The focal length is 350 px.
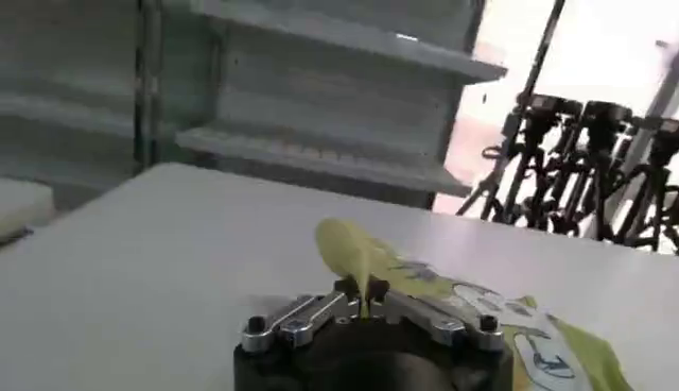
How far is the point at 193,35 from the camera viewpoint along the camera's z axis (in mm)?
1153

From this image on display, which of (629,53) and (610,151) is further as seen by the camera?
(629,53)

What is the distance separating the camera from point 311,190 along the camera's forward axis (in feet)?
1.914

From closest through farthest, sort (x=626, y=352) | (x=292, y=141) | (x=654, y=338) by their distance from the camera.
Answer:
(x=626, y=352), (x=654, y=338), (x=292, y=141)

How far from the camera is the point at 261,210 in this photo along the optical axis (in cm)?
46.3

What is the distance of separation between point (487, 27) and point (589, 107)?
56.4 centimetres

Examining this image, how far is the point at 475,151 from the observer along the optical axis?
4.977 feet

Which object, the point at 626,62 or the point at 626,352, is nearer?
the point at 626,352

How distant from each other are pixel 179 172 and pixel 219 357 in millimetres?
376

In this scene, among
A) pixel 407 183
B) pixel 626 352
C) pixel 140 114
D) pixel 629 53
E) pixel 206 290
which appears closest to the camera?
pixel 206 290

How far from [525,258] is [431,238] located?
138 millimetres

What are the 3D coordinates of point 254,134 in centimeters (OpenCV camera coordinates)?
(-29.3, -22.2, 118.8)

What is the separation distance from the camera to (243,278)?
31.3 cm

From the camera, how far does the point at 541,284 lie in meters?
0.427

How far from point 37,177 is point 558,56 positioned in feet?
7.407

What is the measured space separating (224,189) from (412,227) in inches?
10.99

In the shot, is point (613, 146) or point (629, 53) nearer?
point (613, 146)

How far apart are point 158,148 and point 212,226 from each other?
2.198ft

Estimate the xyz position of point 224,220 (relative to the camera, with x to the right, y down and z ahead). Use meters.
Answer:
(-0.137, 0.024, 0.413)

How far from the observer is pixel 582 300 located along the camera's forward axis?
41.1 cm

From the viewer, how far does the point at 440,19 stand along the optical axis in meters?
1.333

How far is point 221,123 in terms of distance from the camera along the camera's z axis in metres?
1.244

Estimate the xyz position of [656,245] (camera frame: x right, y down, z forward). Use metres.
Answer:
(1.227, 0.179, 1.351)
